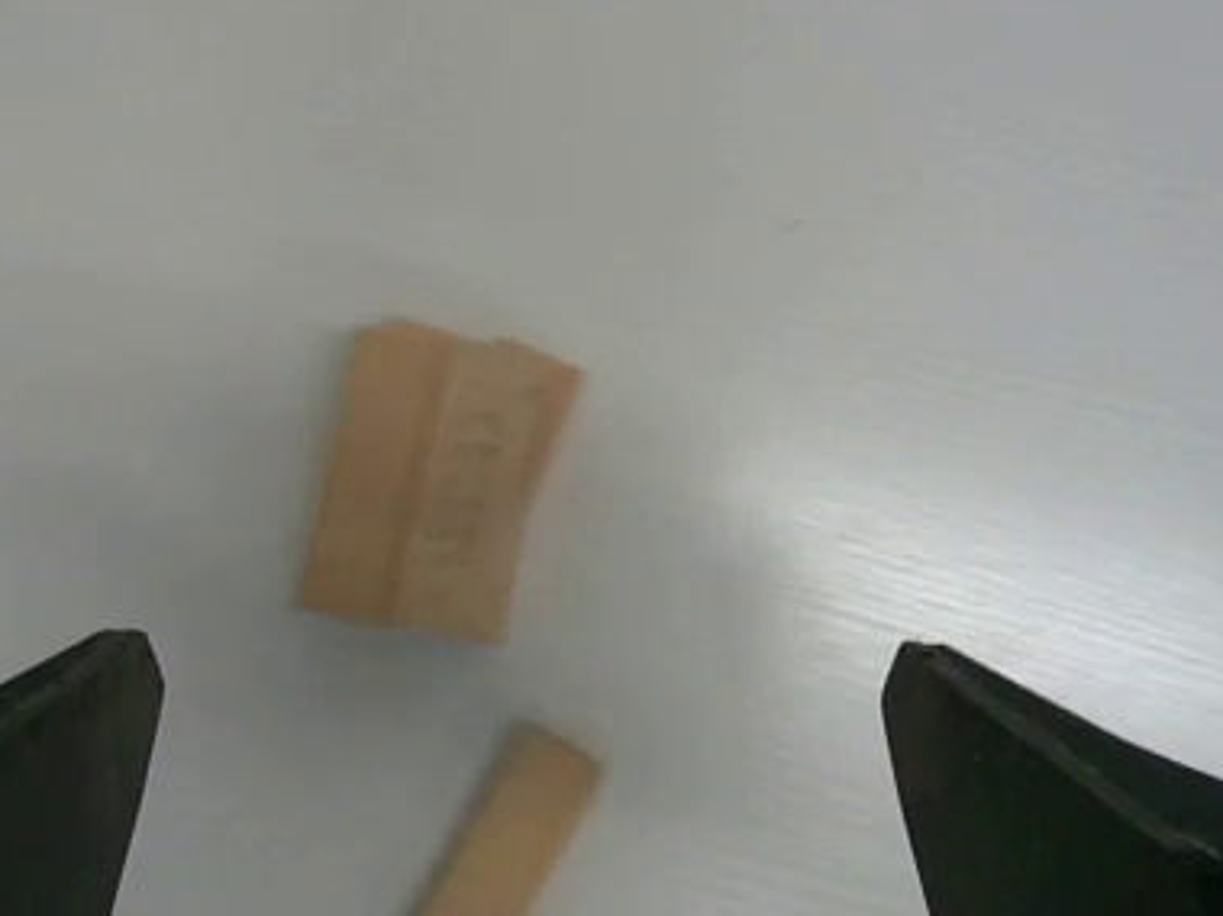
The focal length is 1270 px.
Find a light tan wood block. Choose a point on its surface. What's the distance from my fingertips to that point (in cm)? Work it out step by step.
Where the fingertips would meet: pixel (509, 677), depth: about 14.9 cm
Light tan wood block: pixel (543, 785), depth: about 34.6 cm
Ahead = object depth - fingertip depth = 34.6 - 14.9 = 19.7 cm
Right of the fingertips: about 0.6 cm
Down from the fingertips: about 5.8 cm
Total distance = sqrt(ahead^2 + right^2 + down^2) = sqrt(19.7^2 + 0.6^2 + 5.8^2) = 20.5 cm
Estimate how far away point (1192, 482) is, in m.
0.344
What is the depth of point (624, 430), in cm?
36.0
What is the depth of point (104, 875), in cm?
13.3
